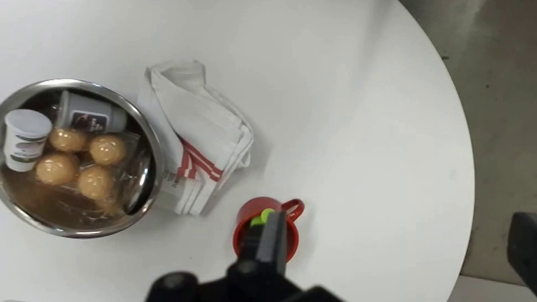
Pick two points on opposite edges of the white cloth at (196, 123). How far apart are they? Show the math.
Real size ≈ 17.5 cm
Edges: (172, 62), (222, 185)
Apparent size = √((222 - 172)² + (185 - 62)²) = 133 px
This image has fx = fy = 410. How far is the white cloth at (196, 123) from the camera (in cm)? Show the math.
Distance = focal length · real size / apparent size = 410 · 17.5 / 133 = 53.9 cm
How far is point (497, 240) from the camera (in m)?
1.571
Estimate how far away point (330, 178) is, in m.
0.648
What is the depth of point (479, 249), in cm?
157.1
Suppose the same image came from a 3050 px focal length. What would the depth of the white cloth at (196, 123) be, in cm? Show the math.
Distance = focal length · real size / apparent size = 3050 · 17.5 / 133 = 401.3 cm
